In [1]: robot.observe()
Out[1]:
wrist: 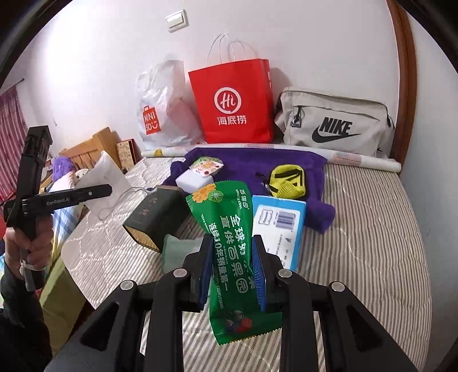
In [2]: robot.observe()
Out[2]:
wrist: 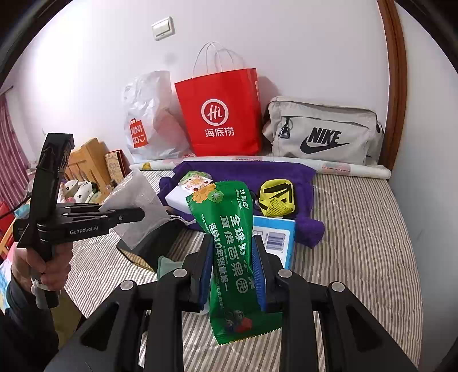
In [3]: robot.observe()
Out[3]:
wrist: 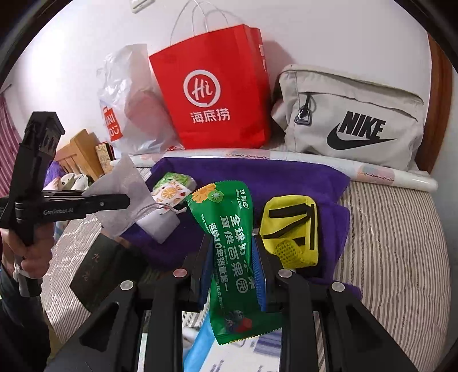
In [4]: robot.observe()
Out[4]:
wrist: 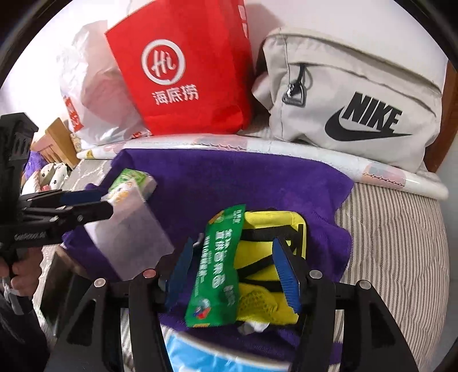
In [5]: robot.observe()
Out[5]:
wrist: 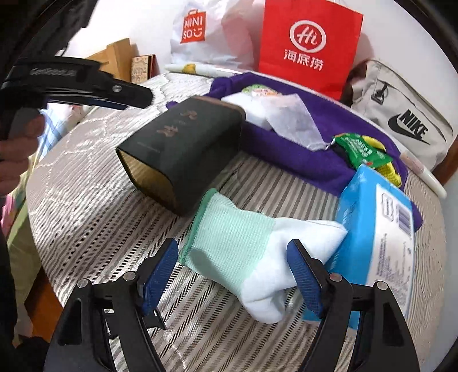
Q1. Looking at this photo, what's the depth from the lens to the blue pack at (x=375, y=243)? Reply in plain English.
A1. About 97 mm from the camera.

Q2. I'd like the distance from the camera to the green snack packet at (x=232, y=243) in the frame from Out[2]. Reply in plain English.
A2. I'd say 115 mm.

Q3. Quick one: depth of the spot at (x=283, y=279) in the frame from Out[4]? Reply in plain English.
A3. About 87 mm from the camera.

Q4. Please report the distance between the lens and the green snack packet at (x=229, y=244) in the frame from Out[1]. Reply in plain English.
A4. Its depth is about 115 mm.

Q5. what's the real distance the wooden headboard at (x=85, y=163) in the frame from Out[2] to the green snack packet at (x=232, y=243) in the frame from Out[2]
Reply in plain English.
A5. Approximately 1276 mm.

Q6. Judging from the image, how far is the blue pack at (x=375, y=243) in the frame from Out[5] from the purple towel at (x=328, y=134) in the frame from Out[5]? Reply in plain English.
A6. Roughly 228 mm.

